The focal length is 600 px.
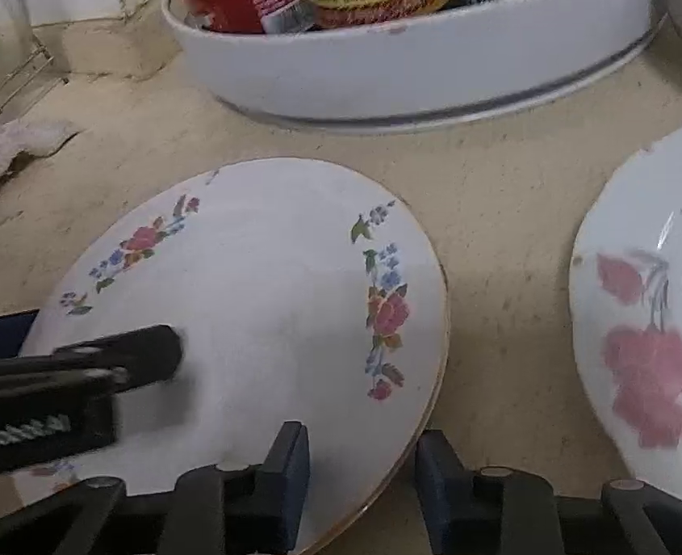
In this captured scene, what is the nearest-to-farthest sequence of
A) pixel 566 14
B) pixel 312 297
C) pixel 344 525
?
1. pixel 344 525
2. pixel 312 297
3. pixel 566 14

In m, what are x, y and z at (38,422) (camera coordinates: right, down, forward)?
(-0.068, 0.032, 0.119)

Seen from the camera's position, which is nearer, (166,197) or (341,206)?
(341,206)

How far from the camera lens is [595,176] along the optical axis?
213mm

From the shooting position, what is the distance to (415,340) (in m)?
0.153

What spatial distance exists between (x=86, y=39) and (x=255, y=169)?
26.3cm

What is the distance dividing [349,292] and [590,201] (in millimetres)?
100

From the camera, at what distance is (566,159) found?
0.222m

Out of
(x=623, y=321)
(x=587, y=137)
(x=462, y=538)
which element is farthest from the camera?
(x=587, y=137)

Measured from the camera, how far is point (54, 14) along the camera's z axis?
0.403m

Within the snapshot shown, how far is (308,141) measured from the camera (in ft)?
0.904

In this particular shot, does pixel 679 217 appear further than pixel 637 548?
Yes

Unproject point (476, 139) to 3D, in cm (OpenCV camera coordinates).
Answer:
(5.7, -5.9, 24.4)

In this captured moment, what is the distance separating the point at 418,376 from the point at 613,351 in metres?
0.055

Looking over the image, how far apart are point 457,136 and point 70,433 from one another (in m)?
0.192

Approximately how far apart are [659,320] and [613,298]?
0.015 metres

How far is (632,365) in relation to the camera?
5.76 inches

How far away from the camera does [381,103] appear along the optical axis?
24.0 cm

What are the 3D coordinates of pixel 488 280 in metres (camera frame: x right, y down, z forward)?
(0.050, 0.001, 0.200)

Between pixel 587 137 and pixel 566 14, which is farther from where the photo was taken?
pixel 587 137

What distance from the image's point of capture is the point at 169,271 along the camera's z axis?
22.7 cm

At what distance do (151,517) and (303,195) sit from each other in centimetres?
14.1

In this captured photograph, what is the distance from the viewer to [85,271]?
0.231 meters
